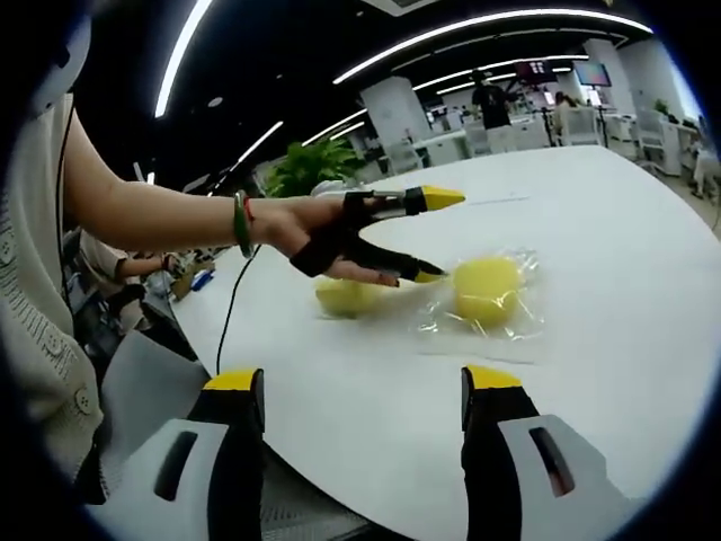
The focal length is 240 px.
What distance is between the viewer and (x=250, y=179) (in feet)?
16.772

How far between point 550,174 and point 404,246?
483mm

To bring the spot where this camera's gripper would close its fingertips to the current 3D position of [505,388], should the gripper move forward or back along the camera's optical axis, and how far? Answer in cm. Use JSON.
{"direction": "back", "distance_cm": 5.1}

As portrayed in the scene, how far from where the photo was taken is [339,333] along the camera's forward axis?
310 millimetres

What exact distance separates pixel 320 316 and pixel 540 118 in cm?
347.3

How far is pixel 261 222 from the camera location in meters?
0.214

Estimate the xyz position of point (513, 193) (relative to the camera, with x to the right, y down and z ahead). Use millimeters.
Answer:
(352, -172, 455)

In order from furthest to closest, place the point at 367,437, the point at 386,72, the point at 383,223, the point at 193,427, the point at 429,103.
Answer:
1. the point at 429,103
2. the point at 386,72
3. the point at 383,223
4. the point at 367,437
5. the point at 193,427

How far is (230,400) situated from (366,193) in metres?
0.226

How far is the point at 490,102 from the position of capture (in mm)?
1897

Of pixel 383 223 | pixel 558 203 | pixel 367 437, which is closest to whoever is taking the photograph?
pixel 367 437

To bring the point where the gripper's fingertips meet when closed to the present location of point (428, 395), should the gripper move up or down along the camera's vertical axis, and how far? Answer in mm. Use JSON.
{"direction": "down", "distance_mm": 57}

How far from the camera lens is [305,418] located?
0.205m

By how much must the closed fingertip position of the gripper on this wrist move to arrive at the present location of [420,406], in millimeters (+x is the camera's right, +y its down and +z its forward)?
(39, 64, 48)

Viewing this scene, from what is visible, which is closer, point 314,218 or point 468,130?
point 314,218

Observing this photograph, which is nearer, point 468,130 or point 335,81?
point 468,130

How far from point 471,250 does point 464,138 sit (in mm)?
3181

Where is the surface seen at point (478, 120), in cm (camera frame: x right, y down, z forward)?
(142.9, -180.9, 226.2)

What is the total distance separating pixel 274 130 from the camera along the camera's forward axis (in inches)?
177.27

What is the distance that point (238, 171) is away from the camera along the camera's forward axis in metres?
4.953

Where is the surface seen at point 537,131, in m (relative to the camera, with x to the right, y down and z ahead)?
(2.187, -1.689, 1.983)

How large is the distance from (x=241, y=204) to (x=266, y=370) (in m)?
0.226

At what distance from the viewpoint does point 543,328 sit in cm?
17.5

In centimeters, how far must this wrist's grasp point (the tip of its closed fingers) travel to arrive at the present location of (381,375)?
11.0

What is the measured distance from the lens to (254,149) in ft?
15.471

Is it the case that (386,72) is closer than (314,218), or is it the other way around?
(314,218)

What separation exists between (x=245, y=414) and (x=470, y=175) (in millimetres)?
847
